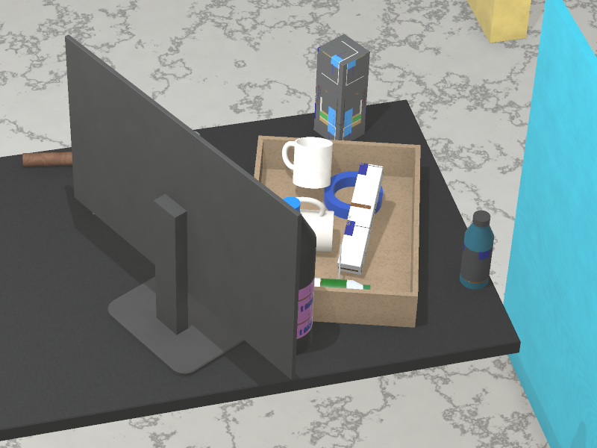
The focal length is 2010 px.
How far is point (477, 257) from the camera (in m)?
3.49
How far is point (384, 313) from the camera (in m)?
3.44
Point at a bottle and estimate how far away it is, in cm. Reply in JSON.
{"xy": [477, 252], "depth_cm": 347.8}
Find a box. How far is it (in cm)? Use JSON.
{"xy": [360, 218], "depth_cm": 355.3}
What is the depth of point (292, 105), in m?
5.06
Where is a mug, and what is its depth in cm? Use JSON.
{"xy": [310, 161], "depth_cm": 363.6}
